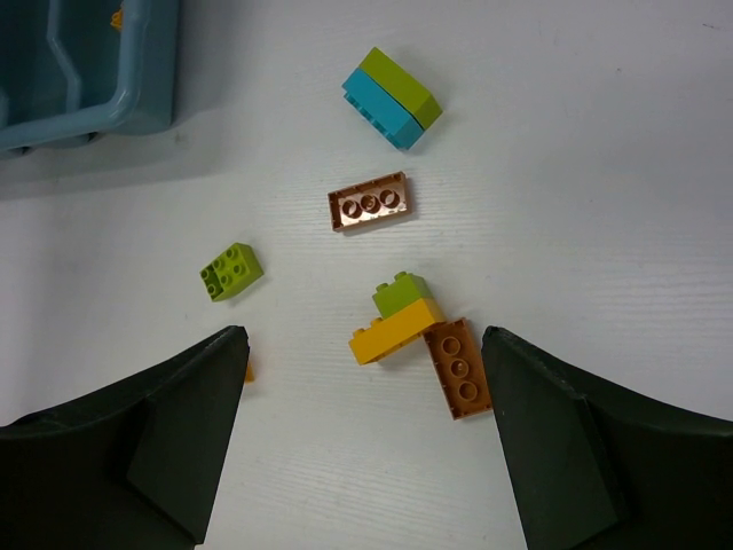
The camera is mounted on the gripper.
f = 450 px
Is the lime brick at pixel (397, 83) too wide to fit between gripper fingers that open to 4.9 cm? Answer in JSON. -> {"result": false}
Is the lime brick at pixel (397, 83) down or up from the yellow-orange lego at pixel (391, 332) as it appears in the image? Answer in JSON. -> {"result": "up"}
If the fingers spread to 5 cm, is the yellow-orange lego at pixel (391, 332) too wide for them? Answer in JSON. -> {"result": false}
